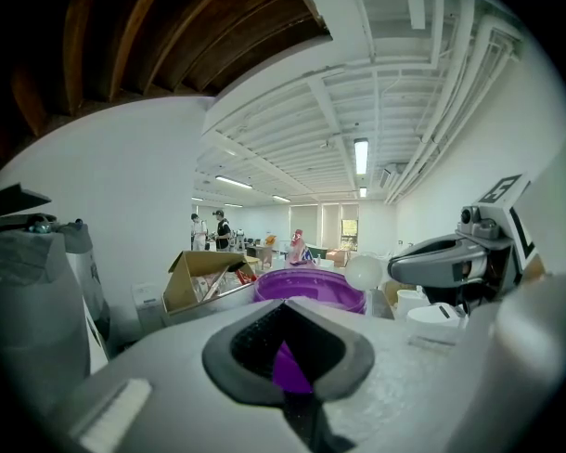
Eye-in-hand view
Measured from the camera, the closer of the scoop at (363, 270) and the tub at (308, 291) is the scoop.
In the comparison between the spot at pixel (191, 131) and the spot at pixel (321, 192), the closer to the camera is the spot at pixel (191, 131).
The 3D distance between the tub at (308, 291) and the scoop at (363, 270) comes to 6 inches.
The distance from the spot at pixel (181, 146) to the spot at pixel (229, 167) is 91 inches.
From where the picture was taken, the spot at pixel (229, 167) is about 125 inches away.
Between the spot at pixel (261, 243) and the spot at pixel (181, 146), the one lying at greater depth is the spot at pixel (261, 243).
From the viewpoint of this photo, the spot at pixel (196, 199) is 155 inches away.
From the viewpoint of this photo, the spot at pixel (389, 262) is 5 inches away.
